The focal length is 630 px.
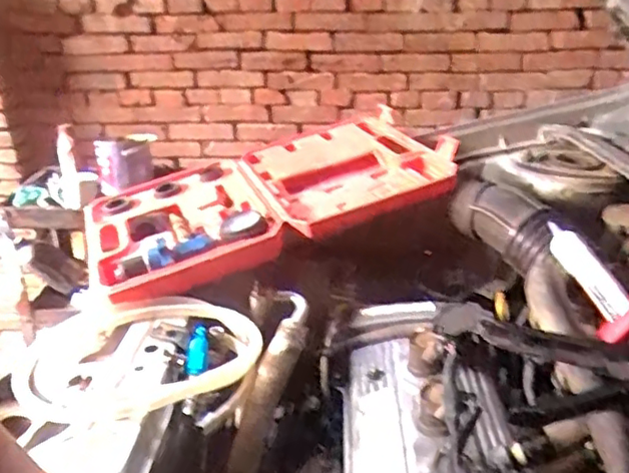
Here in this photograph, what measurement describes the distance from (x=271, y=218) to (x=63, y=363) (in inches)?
52.23

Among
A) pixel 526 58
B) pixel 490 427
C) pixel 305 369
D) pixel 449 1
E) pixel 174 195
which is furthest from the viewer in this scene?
pixel 526 58

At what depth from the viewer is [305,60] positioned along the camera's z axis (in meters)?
2.128

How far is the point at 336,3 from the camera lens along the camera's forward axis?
1971 millimetres

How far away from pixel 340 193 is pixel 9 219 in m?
1.165

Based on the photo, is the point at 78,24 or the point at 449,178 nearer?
the point at 449,178

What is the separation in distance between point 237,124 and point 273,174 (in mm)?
1379

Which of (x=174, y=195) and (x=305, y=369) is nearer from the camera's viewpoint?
(x=305, y=369)

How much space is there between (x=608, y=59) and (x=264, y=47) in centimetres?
112.7

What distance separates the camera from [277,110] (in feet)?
7.201

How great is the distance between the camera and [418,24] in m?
2.165

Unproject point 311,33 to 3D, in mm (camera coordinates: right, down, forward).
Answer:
(-8, -650, 2019)

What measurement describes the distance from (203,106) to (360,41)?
588 millimetres

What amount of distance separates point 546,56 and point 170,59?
50.17 inches

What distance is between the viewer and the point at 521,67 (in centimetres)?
222.1

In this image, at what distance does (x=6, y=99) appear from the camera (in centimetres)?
209.2

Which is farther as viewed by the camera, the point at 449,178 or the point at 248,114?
the point at 248,114

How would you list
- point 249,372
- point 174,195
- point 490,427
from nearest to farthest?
point 490,427
point 249,372
point 174,195

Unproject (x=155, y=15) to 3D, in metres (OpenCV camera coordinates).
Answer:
(-0.504, -0.701, 1.998)

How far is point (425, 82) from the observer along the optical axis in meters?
2.166

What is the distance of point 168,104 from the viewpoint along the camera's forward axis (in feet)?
7.084

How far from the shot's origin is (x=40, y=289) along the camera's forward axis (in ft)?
6.141

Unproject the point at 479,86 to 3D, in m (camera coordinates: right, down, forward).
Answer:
(0.590, -0.536, 2.256)
